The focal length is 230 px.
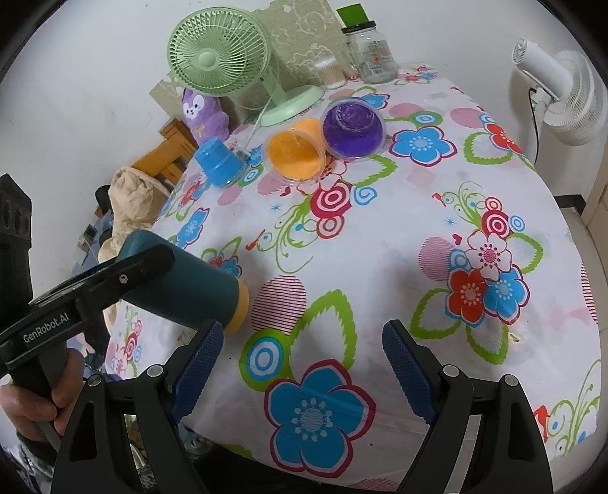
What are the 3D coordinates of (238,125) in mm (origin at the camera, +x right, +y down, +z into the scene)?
(-189, -402, 598)

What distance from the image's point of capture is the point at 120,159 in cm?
71.9

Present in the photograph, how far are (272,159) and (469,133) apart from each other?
9.96 inches

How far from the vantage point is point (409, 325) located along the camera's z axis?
146 millimetres

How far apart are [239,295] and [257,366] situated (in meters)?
0.064

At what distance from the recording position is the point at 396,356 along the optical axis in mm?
94

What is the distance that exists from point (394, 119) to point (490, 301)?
0.902 ft

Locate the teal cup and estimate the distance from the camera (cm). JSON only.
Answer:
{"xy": [190, 289], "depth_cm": 14.7}

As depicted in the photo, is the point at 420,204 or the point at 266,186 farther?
the point at 266,186

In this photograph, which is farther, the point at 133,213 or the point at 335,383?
the point at 133,213

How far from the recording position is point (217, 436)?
161 millimetres

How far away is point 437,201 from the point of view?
0.592ft

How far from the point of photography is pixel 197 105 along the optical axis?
0.490 metres

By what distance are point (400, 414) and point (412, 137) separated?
0.940ft

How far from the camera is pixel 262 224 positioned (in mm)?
277

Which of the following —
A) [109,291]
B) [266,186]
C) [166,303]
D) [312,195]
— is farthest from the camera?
[266,186]

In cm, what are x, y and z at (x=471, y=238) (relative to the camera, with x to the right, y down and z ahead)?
(13.4, -1.8, 15.0)

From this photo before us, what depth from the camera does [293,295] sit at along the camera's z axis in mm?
205
